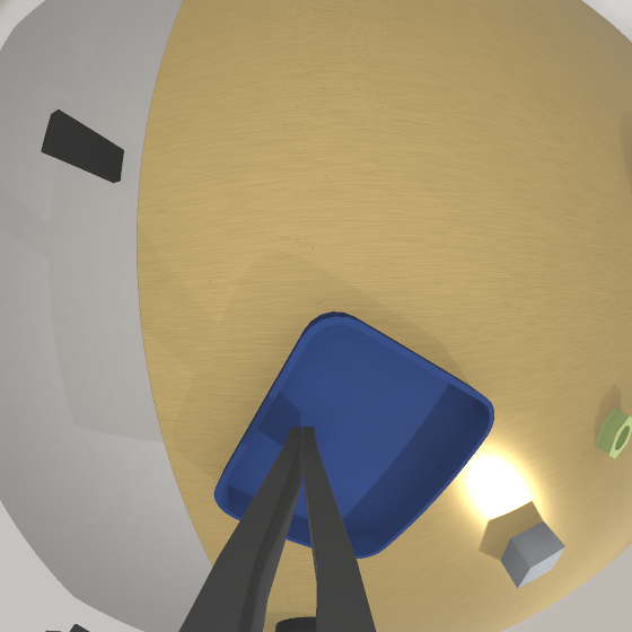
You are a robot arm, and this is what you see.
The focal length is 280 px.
The cube at (x=527, y=546) lies to the gripper's right.
The tray at (x=361, y=430) lies to the gripper's right.
The nut at (x=609, y=431) lies to the gripper's right.
Pixel (x=151, y=307) lies to the gripper's left.
